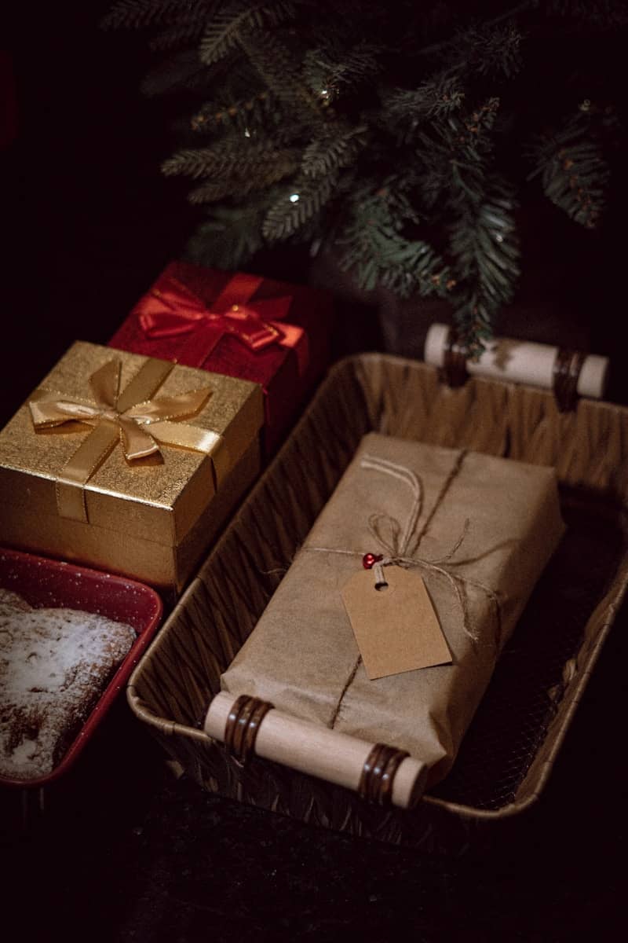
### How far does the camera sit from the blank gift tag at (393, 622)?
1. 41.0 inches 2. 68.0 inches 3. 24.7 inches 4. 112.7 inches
1

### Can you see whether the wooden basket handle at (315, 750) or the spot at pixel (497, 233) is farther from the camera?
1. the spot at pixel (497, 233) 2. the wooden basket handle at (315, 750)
1

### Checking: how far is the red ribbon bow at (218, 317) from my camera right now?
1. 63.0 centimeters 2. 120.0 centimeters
2

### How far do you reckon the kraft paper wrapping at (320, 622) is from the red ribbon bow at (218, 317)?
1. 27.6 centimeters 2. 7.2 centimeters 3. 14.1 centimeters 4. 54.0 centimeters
1

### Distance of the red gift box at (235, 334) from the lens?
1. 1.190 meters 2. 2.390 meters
1

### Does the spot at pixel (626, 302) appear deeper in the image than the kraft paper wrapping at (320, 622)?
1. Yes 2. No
1

